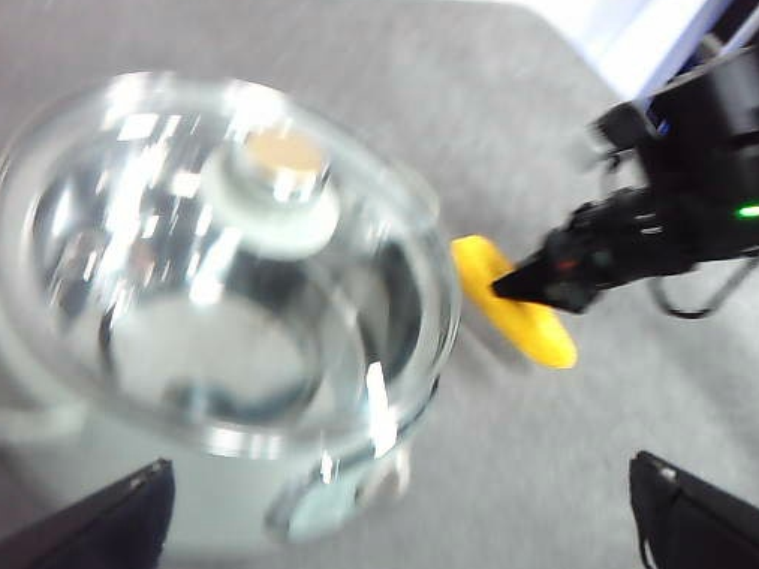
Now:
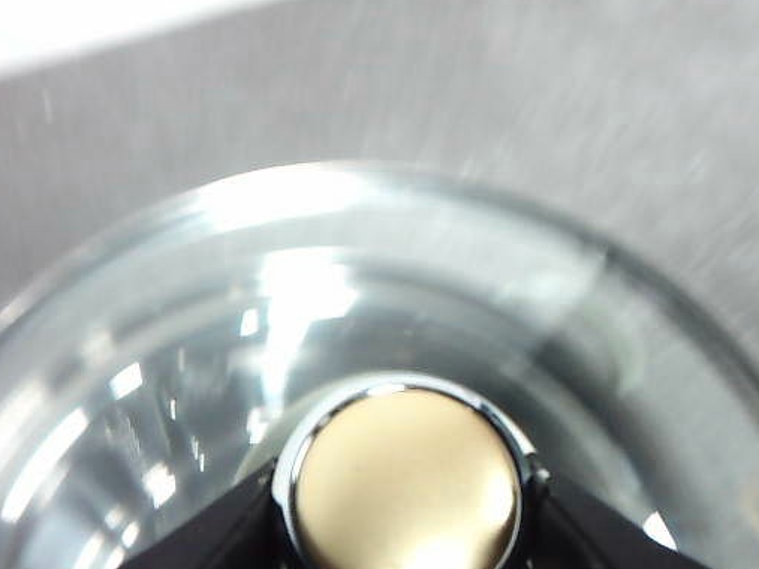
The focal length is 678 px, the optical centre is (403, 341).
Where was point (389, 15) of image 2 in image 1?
[323, 23]
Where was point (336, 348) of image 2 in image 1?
hidden
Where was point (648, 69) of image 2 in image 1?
[499, 115]
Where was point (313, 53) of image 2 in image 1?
[260, 29]
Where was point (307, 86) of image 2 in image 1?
[252, 48]
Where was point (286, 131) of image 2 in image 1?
[230, 72]
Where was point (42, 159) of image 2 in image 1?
[40, 34]
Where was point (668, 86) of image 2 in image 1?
[510, 128]
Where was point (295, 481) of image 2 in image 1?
moved
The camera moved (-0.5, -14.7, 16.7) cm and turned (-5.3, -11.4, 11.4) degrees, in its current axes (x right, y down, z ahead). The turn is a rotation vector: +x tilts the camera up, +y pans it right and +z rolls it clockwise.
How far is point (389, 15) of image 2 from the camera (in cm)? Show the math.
Match in image 1: (323, 23)
Lens distortion: small
Without the rotation = (323, 23) rotated by (5.3, 11.4, -11.4) degrees = (387, -42)
Disparity in y = -42 − 15 = -57 px
Pixels from centre = -42 − 341 = -383 px
Depth = (focal length × move down − pixels from centre × move ahead) ÷ disparity = (678 × (-14.7) − (-383) × 16.7) ÷ (-57) = (-9966.6 − (-6396.1)) ÷ (-57) = -3570.5 ÷ (-57) = 62.6 cm
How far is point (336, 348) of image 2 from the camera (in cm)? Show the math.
Match in image 1: hidden, so can't triangulate
Depth ≈ 25.4 cm
